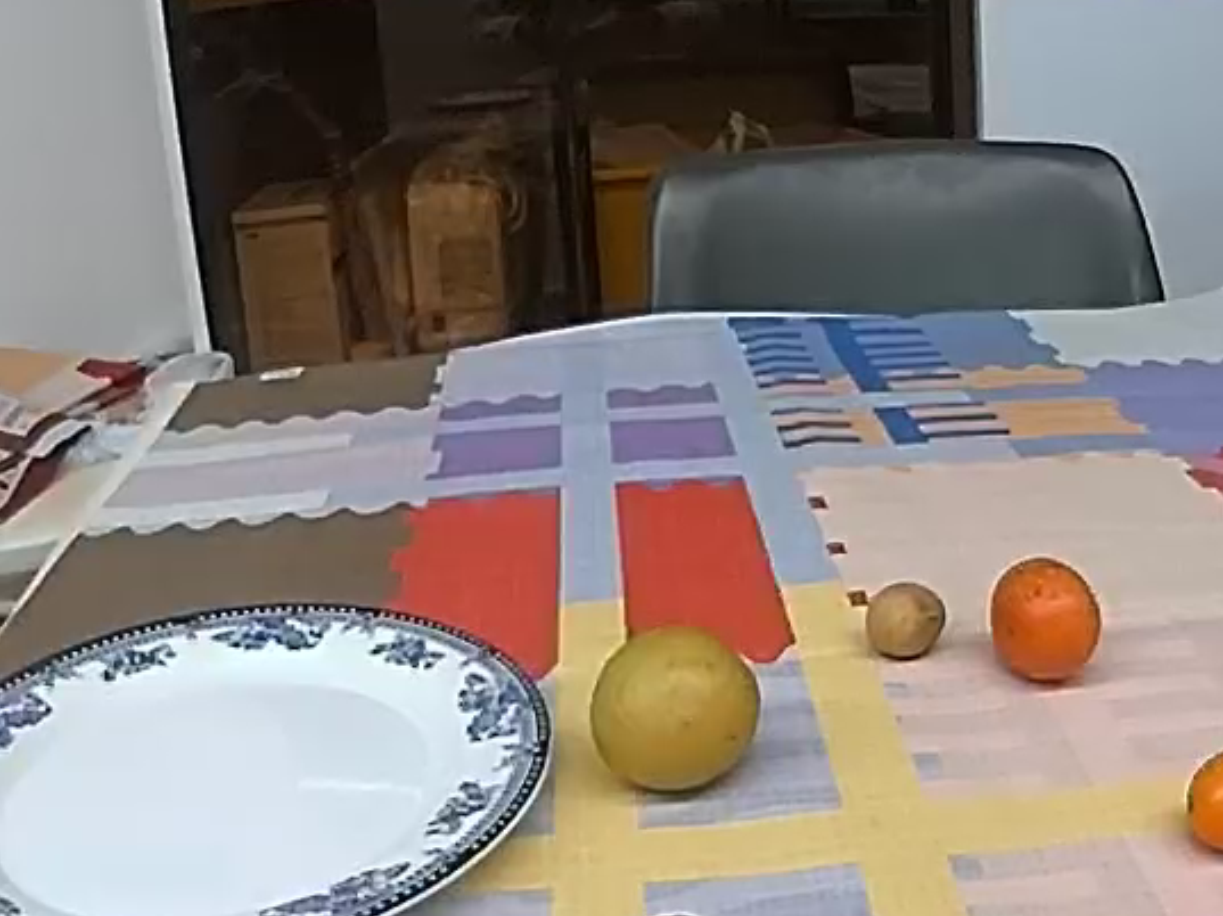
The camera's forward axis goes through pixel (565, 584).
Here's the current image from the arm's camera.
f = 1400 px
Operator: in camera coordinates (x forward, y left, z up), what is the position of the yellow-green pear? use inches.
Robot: (15.7, -1.3, -1.1)
